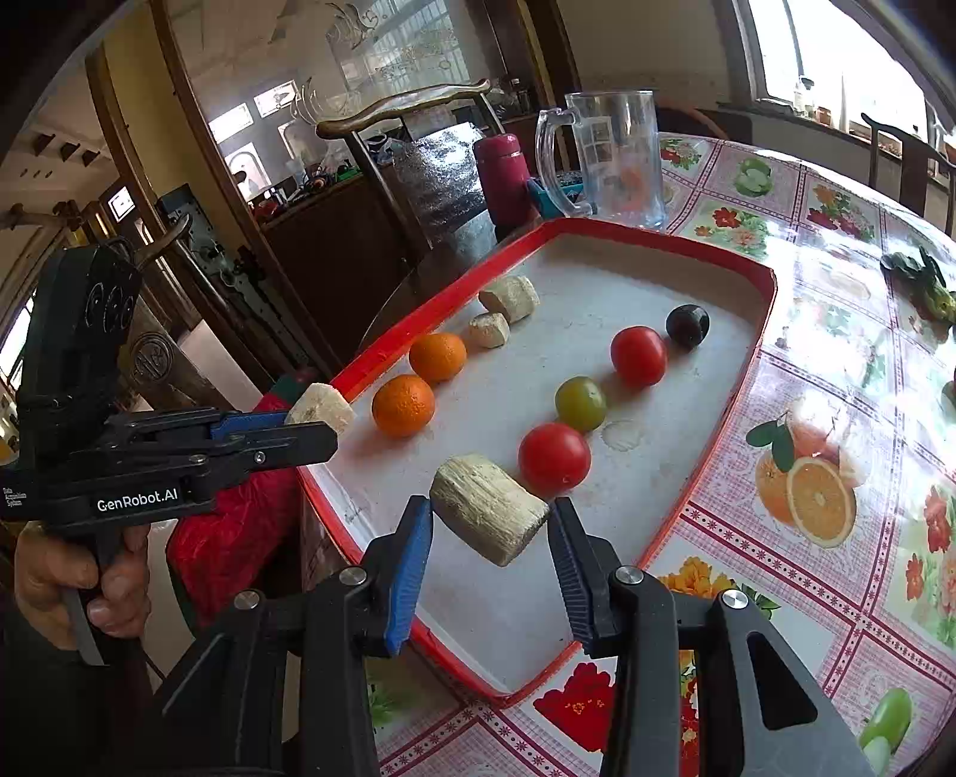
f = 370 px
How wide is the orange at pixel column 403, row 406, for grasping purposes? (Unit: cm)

I'd put it at 3.6 cm.

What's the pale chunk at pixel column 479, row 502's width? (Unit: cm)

Probably around 2.6 cm.

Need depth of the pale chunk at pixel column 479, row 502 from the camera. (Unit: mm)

111 mm from the camera.

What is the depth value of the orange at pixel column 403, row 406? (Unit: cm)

It's about 19.7 cm away.

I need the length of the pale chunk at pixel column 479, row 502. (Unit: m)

Somewhere around 0.037 m.

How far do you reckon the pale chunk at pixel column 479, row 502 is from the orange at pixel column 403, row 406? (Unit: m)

Approximately 0.101 m.

